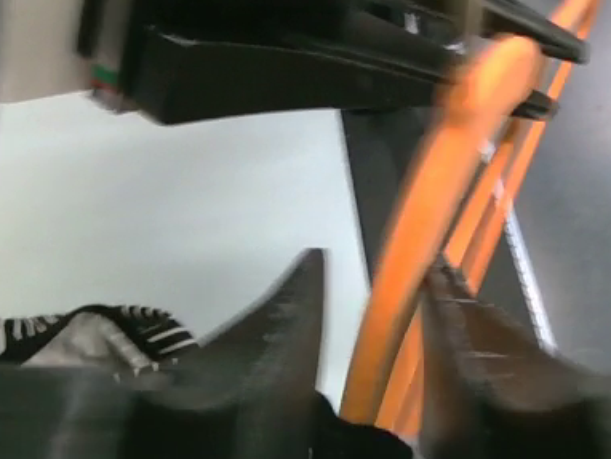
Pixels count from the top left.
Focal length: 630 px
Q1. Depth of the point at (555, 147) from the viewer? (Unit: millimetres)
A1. 540 millimetres

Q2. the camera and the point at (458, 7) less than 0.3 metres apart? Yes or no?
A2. Yes

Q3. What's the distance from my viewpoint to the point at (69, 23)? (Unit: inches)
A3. 5.8 inches

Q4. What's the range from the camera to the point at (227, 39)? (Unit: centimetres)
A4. 15.1 centimetres

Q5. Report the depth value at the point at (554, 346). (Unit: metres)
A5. 0.454 metres

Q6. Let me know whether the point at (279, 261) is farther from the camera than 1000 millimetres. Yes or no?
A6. No

